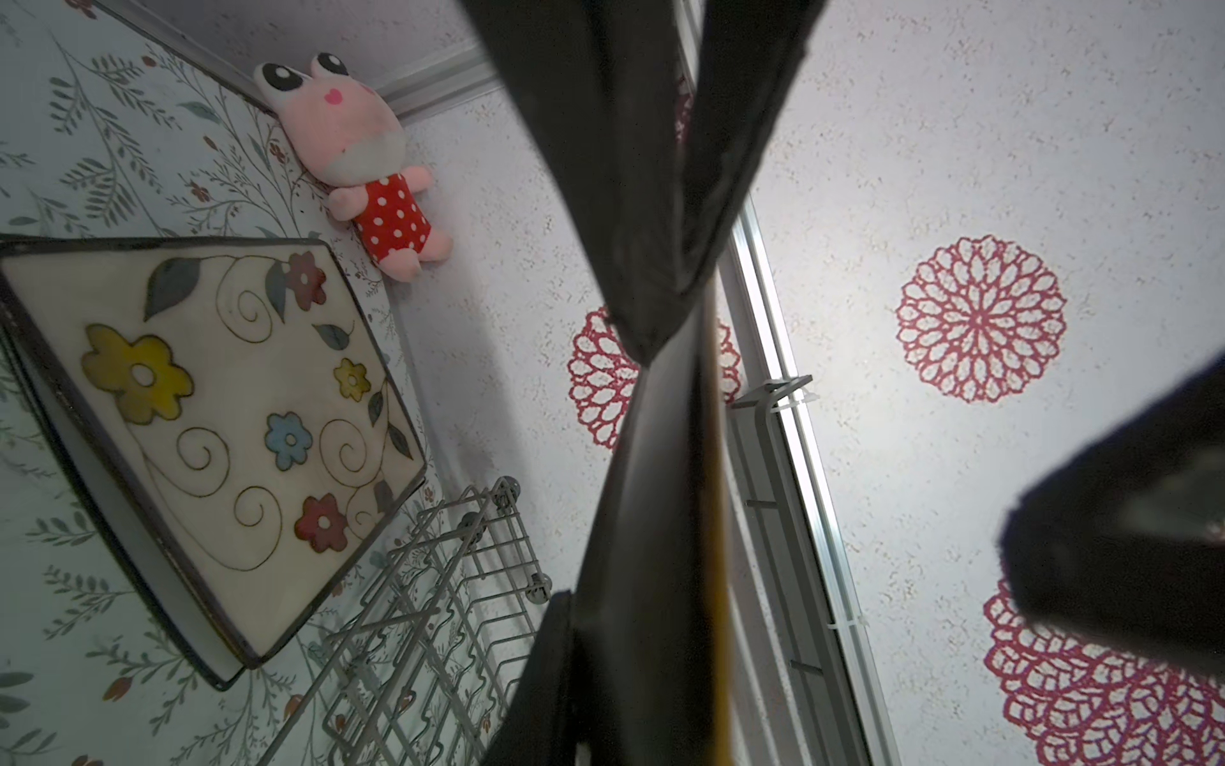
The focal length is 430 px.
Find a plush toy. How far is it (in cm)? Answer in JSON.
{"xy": [342, 126], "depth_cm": 39.7}
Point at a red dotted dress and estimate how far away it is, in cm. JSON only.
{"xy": [393, 227], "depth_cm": 45.7}
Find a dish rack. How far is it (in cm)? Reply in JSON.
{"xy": [423, 666], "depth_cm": 39.5}
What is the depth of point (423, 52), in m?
0.48
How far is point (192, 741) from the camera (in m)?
0.22
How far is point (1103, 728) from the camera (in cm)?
47.2
